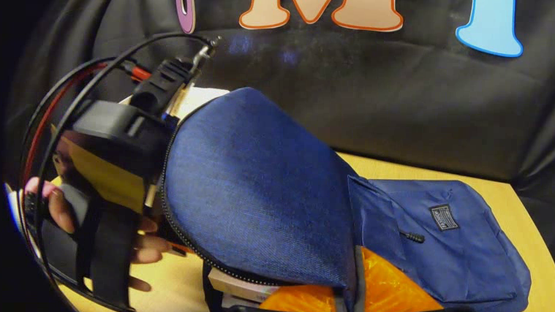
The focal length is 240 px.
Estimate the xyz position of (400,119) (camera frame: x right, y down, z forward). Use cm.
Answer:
(25.5, -8.9, 43.8)

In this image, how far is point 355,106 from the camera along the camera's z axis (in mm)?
474

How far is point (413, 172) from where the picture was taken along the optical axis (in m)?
0.448

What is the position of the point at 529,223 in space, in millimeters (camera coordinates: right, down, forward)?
(457, 163, 231)

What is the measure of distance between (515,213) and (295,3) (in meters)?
0.685

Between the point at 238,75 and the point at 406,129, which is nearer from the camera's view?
the point at 406,129

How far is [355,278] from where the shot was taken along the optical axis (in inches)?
3.81

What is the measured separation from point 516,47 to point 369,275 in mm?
547

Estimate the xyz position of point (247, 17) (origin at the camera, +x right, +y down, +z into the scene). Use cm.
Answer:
(-10.0, -35.7, 46.0)

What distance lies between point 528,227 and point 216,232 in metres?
0.506

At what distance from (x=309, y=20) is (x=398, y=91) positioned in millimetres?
259

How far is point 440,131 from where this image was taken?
405 mm

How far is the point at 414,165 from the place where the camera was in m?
0.466

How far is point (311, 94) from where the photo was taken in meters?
0.510

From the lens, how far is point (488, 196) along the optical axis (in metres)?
0.332

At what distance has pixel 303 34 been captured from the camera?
0.445 meters

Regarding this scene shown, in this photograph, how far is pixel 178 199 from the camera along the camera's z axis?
0.112 metres

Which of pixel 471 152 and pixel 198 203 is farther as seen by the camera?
pixel 471 152

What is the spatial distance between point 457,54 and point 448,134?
0.202m

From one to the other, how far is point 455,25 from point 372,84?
0.765 ft

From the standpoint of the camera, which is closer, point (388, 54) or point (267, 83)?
point (388, 54)
